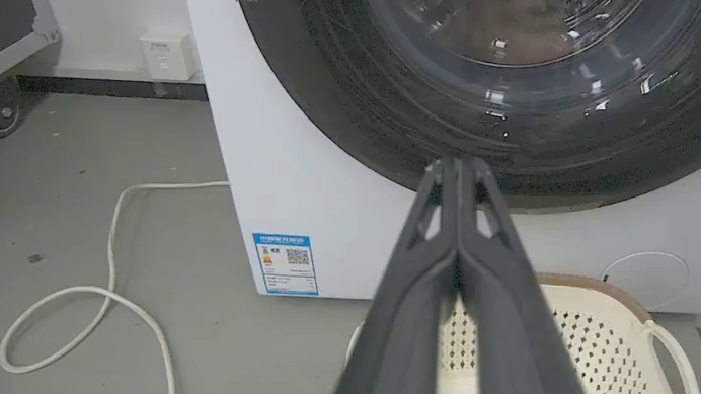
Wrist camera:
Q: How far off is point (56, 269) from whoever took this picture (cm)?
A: 85.4 cm.
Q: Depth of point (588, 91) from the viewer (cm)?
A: 45.1 cm.
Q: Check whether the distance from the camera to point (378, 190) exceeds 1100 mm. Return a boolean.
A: False
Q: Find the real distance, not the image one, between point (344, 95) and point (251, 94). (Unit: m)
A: 0.107 m.
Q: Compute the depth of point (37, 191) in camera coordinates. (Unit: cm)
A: 101.6 cm.
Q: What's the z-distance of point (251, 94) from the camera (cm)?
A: 51.9 cm.
